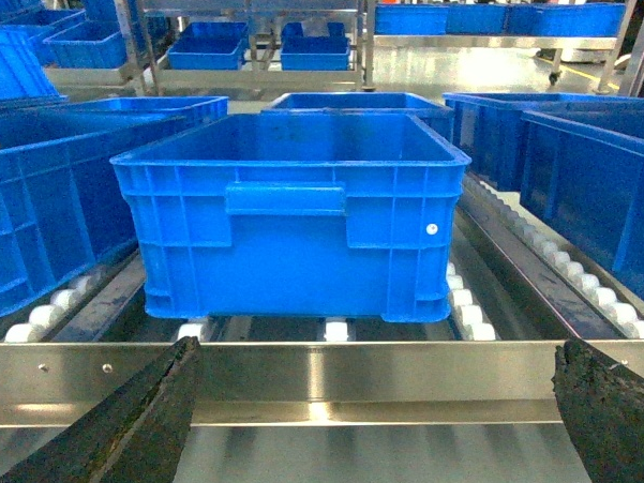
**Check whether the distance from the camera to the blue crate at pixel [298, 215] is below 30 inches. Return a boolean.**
true

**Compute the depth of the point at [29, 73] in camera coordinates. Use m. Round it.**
1.10 metres

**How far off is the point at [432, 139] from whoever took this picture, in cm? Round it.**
50 centimetres

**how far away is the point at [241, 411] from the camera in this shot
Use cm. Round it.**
40 centimetres

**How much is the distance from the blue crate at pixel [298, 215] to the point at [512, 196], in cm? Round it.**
71 centimetres

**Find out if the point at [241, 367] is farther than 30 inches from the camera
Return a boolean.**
false

